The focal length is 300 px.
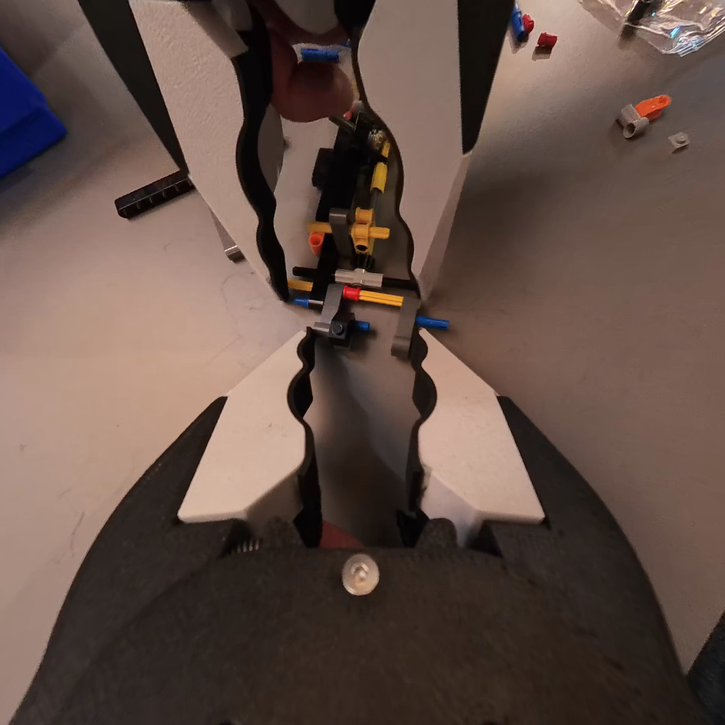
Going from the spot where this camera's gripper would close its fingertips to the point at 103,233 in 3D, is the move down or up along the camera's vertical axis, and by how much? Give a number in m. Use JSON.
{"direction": "up", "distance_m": 0.059}

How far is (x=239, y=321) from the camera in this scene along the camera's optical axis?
0.16 meters

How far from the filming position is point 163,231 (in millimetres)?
175

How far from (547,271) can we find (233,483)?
6.70 inches

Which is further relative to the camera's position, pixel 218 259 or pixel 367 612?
pixel 218 259

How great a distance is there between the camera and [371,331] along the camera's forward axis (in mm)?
156

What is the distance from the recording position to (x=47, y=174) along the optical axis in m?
0.19

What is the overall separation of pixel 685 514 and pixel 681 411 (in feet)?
0.15

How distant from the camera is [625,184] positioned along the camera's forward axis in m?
0.16

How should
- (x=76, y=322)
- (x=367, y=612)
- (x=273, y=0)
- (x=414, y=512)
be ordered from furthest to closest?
1. (x=76, y=322)
2. (x=414, y=512)
3. (x=273, y=0)
4. (x=367, y=612)

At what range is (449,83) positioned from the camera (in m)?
0.08

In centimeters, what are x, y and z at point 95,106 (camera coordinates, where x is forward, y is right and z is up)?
(19.6, -17.2, 16.5)

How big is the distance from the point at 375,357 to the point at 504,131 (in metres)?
0.15

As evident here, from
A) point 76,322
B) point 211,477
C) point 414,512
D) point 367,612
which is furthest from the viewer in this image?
point 76,322

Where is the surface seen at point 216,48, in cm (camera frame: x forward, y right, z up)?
(7.9, -3.8, 8.2)

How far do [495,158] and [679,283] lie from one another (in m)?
0.11

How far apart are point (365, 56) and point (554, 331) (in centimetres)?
13.5

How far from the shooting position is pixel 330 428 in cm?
14.7

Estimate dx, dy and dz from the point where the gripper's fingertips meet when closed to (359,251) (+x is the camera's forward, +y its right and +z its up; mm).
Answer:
(1, -2, 40)

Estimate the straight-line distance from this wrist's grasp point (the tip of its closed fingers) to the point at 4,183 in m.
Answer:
0.24

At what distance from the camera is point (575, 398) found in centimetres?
14.4

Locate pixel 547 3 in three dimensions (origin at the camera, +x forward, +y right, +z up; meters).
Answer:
(0.192, 0.117, 0.227)

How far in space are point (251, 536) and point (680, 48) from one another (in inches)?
12.74

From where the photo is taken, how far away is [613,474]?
0.446 ft

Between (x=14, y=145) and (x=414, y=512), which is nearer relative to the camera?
(x=414, y=512)

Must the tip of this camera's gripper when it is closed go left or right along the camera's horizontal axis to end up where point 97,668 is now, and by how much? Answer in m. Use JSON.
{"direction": "left", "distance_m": 0.035}

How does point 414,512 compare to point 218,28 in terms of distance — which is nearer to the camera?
point 218,28
